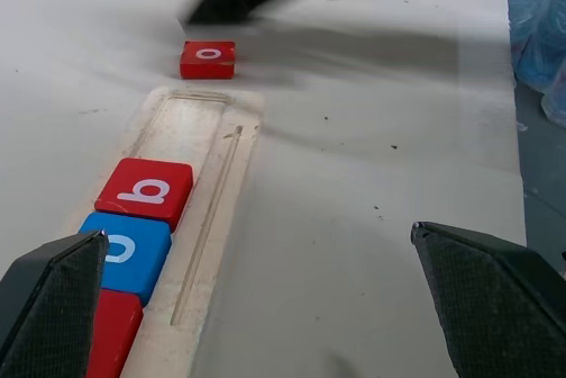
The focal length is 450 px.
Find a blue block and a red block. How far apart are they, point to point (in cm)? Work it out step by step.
Blue block: pixel (140, 242), depth ≈ 14.8 cm
Red block: pixel (151, 189), depth ≈ 16.8 cm
Gap across the image ≈ 1.9 cm
Depth gap = 16.8 − 14.8 = 2.0 cm
Straight-line distance = √(gap across the image² + depth gap²) = √(1.9² + 2.0²) = 2.8 cm
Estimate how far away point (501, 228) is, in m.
0.165
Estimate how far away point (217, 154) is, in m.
0.195
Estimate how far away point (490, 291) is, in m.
0.074
